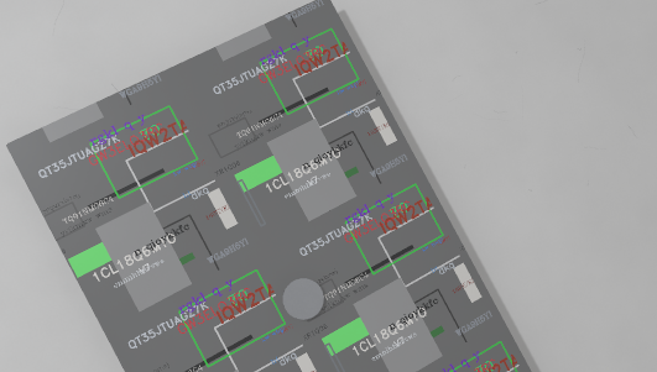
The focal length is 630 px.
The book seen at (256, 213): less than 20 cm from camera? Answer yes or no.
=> No
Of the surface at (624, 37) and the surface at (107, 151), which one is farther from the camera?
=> Looks like the surface at (624, 37).
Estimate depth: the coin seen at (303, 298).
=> It's about 27.8 cm away.
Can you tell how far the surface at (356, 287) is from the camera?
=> I'd say 28.3 cm.
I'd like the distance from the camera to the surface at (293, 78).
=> Its depth is about 29.1 cm.
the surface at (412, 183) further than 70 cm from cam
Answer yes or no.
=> No
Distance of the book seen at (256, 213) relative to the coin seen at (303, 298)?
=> My estimate is 4.3 cm.
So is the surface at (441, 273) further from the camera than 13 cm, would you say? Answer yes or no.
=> Yes
